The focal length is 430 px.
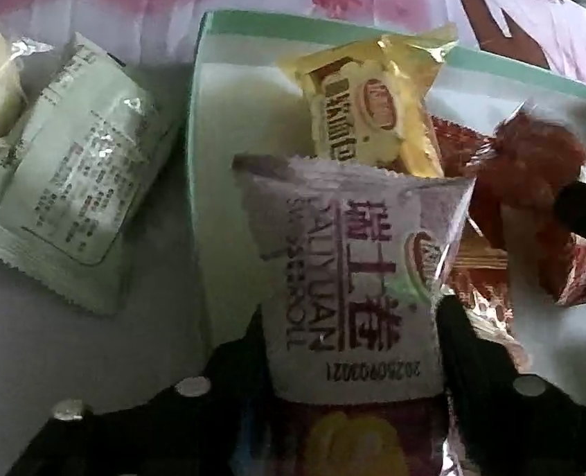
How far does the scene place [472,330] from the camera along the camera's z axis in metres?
0.096

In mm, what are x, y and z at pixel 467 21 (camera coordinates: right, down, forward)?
(117, -149, 247)

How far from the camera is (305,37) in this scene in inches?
6.69

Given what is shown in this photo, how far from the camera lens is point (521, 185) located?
0.531ft

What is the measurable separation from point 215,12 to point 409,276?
123 millimetres

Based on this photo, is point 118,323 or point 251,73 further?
point 251,73

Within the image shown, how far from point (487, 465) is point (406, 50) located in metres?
0.133

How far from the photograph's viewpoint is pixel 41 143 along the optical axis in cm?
11.2

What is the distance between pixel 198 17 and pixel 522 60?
22.6 centimetres

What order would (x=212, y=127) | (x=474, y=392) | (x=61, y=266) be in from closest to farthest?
(x=474, y=392)
(x=61, y=266)
(x=212, y=127)

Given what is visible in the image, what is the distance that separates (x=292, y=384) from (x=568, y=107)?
27.5 centimetres

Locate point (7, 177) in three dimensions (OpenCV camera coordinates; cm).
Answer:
(-8.7, -1.6, 10.7)

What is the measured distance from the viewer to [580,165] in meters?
0.147

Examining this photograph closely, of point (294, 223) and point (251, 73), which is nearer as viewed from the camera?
point (294, 223)

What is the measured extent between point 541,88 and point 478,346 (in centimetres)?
21.2

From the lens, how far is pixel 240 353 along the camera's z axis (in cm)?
9.6

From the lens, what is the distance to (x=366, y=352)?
9.3cm

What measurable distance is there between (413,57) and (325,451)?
0.426ft

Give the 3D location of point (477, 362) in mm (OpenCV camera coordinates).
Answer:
(40, 29, 86)

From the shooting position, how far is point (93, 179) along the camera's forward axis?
0.408ft

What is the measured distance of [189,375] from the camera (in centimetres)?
13.6

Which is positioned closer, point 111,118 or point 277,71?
point 111,118

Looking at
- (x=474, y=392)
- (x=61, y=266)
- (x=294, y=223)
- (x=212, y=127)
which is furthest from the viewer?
(x=212, y=127)
